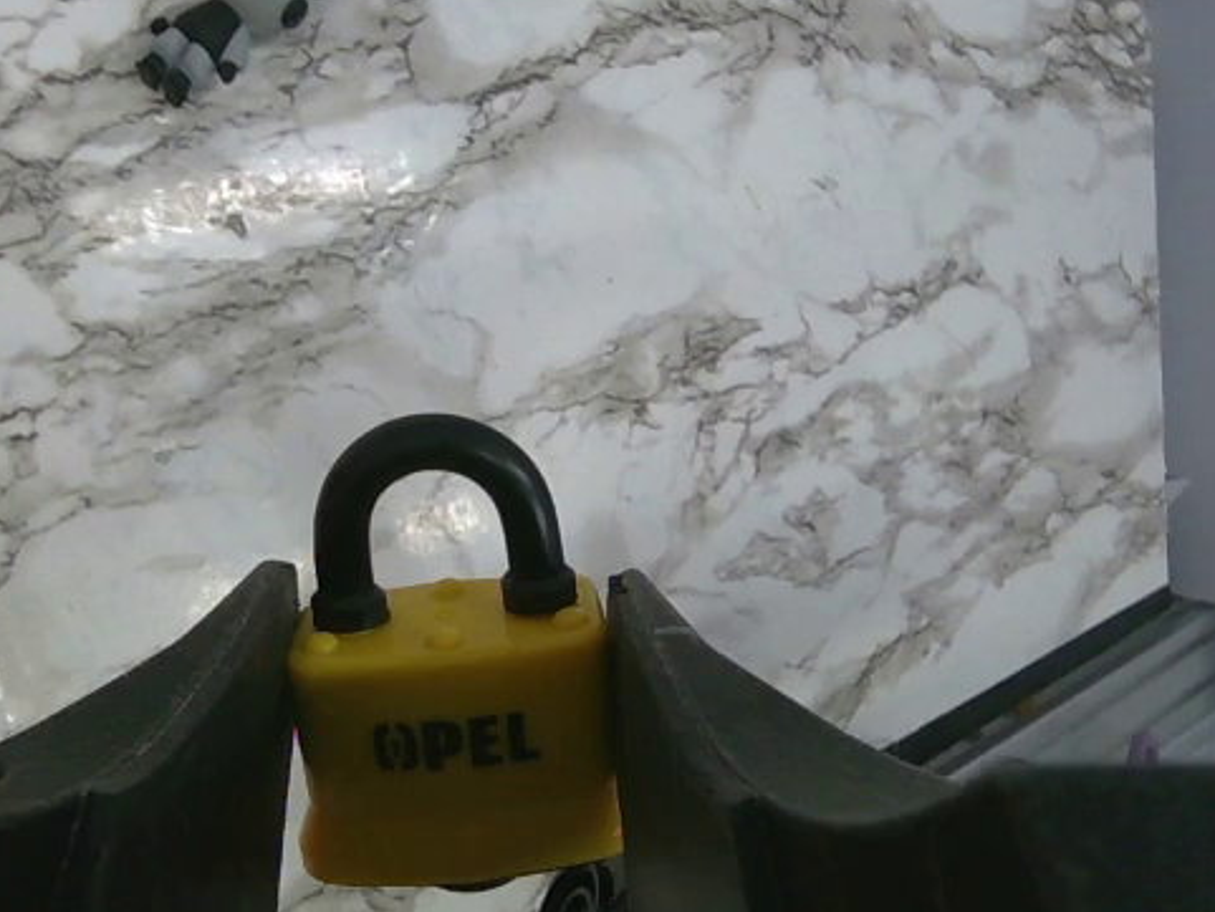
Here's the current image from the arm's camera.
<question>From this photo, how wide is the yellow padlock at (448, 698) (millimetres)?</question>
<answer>It measures about 40 millimetres.</answer>
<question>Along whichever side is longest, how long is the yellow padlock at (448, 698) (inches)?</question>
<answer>Estimated 2.5 inches.</answer>
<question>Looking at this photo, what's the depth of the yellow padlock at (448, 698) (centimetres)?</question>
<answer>Around 12.6 centimetres.</answer>
